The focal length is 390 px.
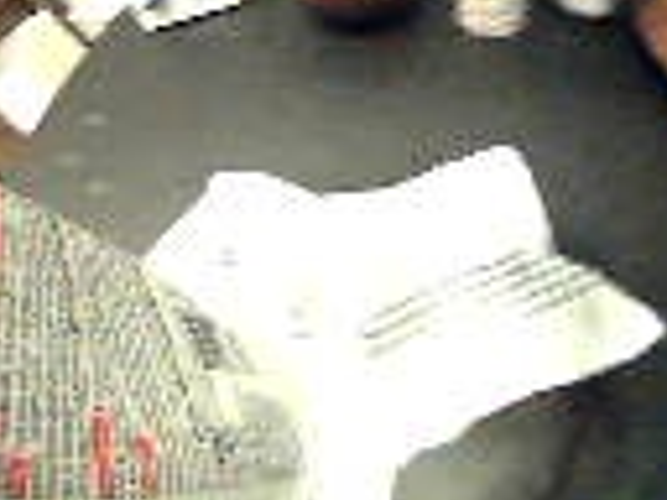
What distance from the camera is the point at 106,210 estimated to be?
1.339ft

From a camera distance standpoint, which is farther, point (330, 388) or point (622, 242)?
point (622, 242)

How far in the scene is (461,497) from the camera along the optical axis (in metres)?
0.251

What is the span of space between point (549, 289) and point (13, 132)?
146.4 cm

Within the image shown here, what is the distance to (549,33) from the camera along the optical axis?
40.3 cm

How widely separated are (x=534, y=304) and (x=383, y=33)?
34.7 centimetres

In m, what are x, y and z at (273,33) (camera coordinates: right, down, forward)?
(-0.072, -0.279, 0.468)

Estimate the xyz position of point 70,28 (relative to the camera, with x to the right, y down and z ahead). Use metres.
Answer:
(-0.908, -0.814, 1.105)

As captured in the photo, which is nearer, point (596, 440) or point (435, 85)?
point (596, 440)

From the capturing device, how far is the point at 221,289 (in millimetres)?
310

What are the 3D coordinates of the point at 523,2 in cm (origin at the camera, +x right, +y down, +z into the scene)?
(21.2, -27.2, 37.0)

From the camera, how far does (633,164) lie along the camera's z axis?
0.328 metres

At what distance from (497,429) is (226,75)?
1.542 feet

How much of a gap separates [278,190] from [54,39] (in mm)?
1023

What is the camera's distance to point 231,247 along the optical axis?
0.321 metres

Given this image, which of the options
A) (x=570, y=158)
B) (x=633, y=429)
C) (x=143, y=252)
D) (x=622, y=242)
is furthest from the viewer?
(x=143, y=252)

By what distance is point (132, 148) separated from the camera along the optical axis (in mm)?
438

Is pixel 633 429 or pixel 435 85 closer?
pixel 633 429

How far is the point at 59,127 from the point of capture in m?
0.491

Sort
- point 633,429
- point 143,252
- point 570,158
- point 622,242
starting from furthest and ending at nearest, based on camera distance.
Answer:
point 143,252 → point 570,158 → point 622,242 → point 633,429

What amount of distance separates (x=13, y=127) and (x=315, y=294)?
1306mm

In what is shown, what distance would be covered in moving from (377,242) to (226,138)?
22.4cm

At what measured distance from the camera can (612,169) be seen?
0.329 m
